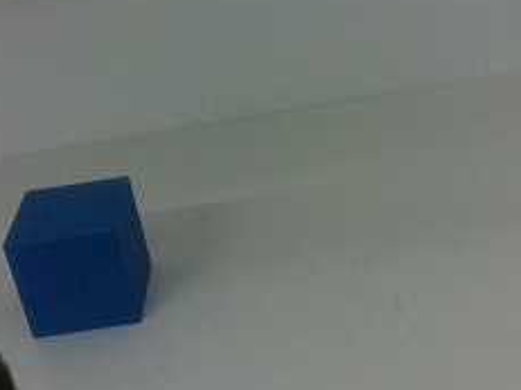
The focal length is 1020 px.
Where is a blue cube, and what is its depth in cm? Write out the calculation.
Position in the image: (75, 246)
Opposite edges: (66, 185), (88, 328)
Span in the image = sqrt((88 - 66)^2 + (328 - 185)^2) = 145 px
True span ≈ 6.7 cm
Distance = focal length * true span / span in the image = 1020 * 6.7 / 145 = 47.1 cm
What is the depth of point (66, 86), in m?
0.66
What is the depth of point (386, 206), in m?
0.54
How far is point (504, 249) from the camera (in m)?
0.48
